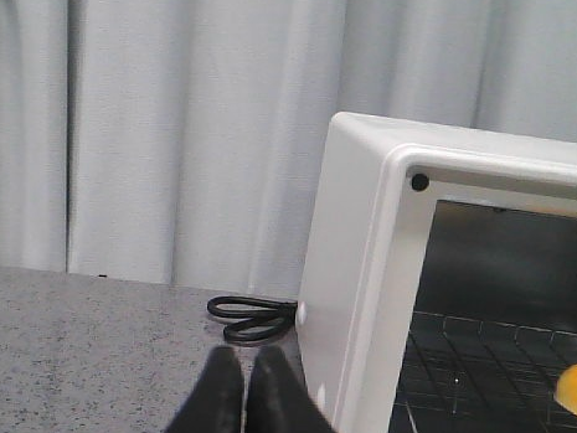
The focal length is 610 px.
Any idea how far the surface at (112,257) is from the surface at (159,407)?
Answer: 248 mm
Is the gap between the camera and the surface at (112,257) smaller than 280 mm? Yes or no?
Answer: no
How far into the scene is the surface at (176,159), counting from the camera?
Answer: 610 mm
